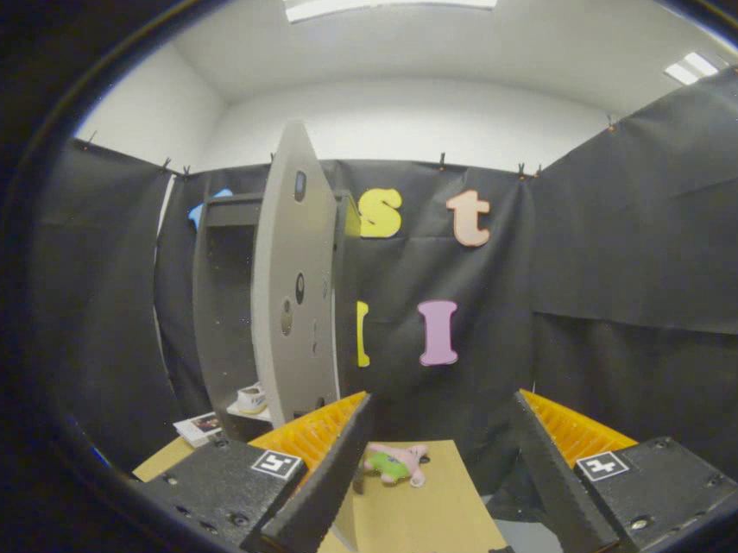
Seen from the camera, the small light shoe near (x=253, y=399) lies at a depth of 64.7 cm.
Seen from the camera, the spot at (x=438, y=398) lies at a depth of 111.0 cm.
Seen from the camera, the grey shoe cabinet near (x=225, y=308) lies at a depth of 74.9 cm.
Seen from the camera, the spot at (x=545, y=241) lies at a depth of 99.1 cm.
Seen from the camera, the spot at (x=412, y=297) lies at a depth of 113.8 cm.
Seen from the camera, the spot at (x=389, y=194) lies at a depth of 116.4 cm.
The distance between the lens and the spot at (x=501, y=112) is 124.4 cm.
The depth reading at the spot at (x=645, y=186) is 43.7 cm.
